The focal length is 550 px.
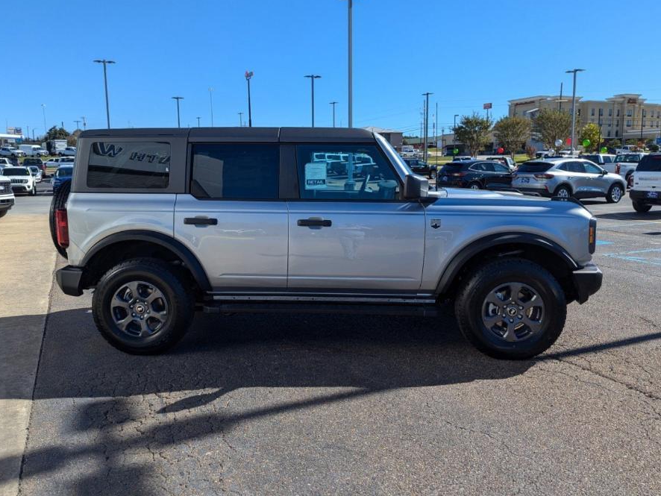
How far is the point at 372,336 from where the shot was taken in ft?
17.3

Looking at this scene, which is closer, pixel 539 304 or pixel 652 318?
pixel 539 304

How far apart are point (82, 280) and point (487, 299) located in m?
3.42

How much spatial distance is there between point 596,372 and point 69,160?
5170 centimetres

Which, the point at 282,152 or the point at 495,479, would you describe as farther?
the point at 282,152

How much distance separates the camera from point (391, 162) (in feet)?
14.9

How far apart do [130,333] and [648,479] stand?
3.77m

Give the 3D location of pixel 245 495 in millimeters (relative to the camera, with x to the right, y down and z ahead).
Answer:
(-431, 1258, 2825)

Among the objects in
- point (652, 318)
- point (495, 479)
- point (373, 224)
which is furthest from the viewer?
point (652, 318)

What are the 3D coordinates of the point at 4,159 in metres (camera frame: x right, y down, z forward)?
(-26.87, -7.33, 44.61)

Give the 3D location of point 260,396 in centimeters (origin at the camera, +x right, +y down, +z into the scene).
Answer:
(-50, 105, 393)

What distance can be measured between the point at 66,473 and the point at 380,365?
7.91 ft

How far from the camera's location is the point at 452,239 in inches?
178

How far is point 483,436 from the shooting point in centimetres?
340

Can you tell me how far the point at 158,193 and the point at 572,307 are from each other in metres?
4.56

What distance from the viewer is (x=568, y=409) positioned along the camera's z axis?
375 cm

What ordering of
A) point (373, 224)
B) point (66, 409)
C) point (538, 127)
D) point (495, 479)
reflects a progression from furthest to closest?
point (538, 127) → point (373, 224) → point (66, 409) → point (495, 479)

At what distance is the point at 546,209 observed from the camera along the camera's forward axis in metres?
4.59

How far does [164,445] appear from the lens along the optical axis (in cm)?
329

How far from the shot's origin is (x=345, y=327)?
553 centimetres

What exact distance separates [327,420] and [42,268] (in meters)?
6.63

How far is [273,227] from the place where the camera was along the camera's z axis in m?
4.49

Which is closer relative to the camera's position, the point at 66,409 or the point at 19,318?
the point at 66,409
